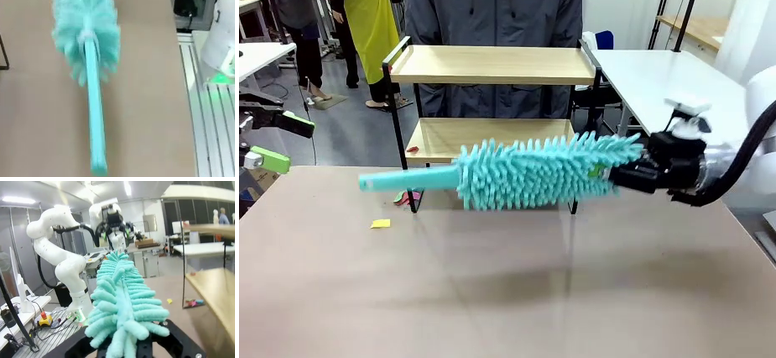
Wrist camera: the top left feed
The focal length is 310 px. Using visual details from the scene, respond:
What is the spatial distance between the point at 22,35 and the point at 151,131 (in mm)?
423

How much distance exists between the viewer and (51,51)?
72.4 centimetres

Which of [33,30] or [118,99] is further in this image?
[33,30]

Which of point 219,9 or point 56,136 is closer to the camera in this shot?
point 56,136

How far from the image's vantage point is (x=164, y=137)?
0.568 metres

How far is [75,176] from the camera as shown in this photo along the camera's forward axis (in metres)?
0.506

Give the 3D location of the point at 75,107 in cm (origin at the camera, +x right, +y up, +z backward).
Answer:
(-8.3, -3.8, -60.9)

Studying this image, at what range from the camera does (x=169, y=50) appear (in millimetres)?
739

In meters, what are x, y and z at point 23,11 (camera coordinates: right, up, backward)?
(-0.264, 0.223, -0.848)

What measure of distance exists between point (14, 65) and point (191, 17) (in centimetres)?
169.8

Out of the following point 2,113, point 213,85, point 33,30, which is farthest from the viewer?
point 213,85

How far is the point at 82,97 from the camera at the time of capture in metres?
0.629

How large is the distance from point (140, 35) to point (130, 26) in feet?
0.145

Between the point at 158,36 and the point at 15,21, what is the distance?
0.385 meters

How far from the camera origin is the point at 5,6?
0.871m

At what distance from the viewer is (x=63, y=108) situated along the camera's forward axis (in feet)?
1.989

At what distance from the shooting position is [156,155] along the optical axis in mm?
541

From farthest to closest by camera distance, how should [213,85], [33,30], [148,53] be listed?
1. [213,85]
2. [33,30]
3. [148,53]

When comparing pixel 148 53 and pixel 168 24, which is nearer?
pixel 148 53

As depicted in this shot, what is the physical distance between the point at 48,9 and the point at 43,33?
118mm

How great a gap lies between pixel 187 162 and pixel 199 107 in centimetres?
30.2

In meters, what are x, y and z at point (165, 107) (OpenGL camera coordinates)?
(0.095, -0.038, -0.616)

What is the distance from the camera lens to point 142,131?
0.576 metres
